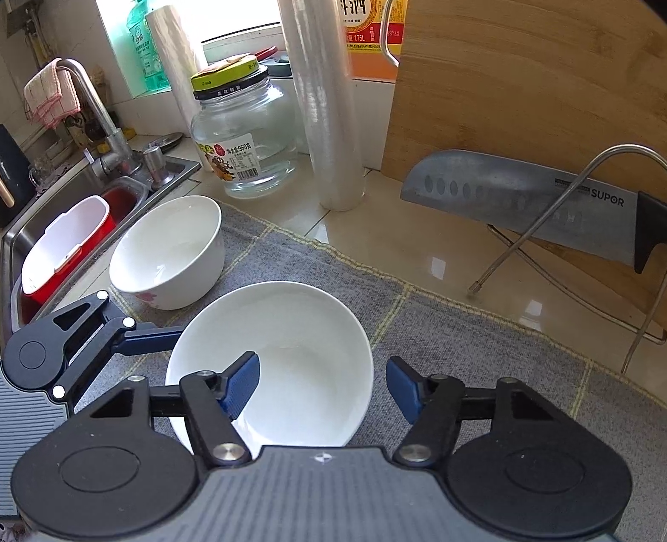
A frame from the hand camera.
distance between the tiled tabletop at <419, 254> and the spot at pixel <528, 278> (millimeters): 95
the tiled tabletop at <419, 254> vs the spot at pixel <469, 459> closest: spot at pixel <469, 459>
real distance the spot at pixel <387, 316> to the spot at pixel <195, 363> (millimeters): 131
